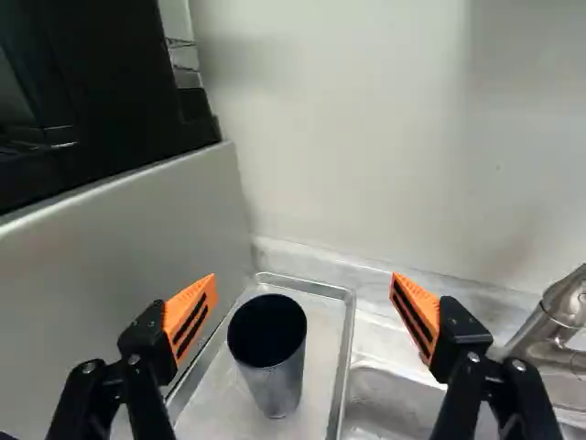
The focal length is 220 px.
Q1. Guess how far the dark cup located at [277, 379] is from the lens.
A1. Somewhere near 22.9cm.

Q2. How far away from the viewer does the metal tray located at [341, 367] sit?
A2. I'd estimate 34.9cm.

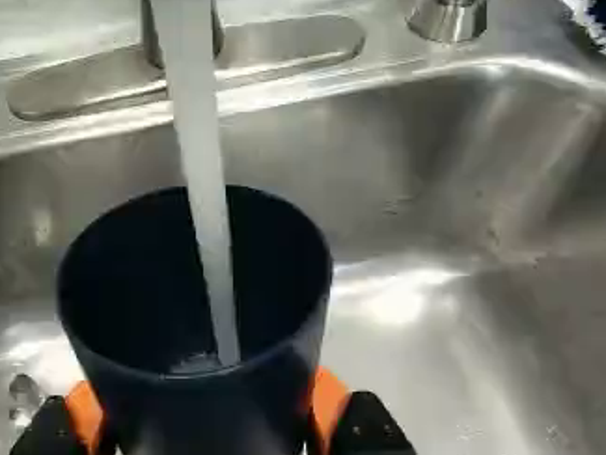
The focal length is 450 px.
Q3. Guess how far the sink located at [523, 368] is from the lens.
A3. Somewhere near 42.1cm.

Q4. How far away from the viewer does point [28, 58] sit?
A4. I'd estimate 33.9cm.

